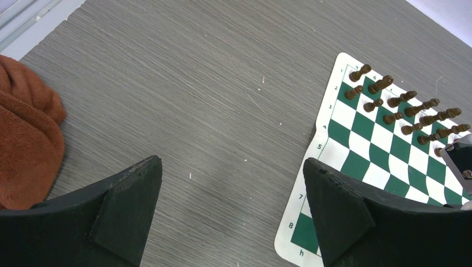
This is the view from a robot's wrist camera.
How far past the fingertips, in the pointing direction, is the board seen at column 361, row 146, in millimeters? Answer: I'd say 131mm.
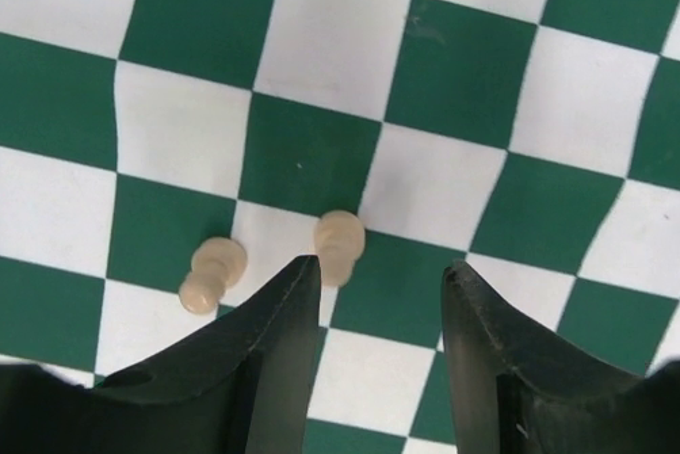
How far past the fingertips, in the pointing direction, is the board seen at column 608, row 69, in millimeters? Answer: I'd say 55mm.
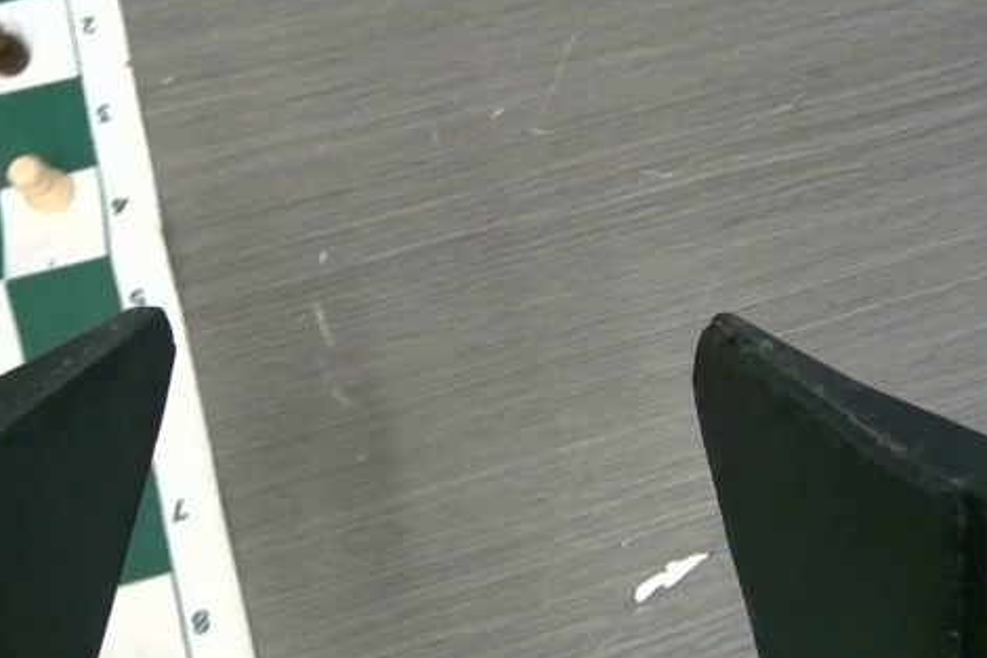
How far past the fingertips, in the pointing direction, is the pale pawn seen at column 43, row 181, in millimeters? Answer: I'd say 131mm.
